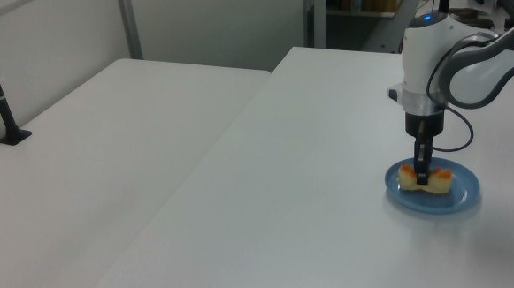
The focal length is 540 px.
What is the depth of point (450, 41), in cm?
96.6
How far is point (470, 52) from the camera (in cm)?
89.0
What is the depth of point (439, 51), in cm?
96.9
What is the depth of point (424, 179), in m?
1.148
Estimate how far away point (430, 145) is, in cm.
110.1
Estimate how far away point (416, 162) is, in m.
1.083
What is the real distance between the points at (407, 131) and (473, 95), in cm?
21.3
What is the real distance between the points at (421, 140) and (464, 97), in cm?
18.7
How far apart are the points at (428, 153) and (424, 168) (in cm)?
3.8
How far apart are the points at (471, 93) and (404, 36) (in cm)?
17.8
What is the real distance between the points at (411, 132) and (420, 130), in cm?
2.1
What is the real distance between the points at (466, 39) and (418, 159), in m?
0.247
